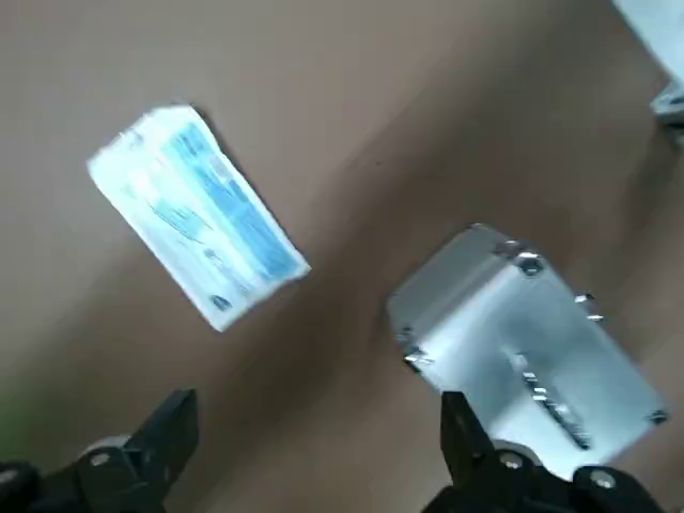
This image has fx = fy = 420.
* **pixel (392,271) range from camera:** 52.6cm
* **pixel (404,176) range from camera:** 49.4cm
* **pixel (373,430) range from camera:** 58.9cm
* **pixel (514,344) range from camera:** 39.0cm
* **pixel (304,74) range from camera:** 45.8cm
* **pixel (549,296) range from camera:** 37.8cm
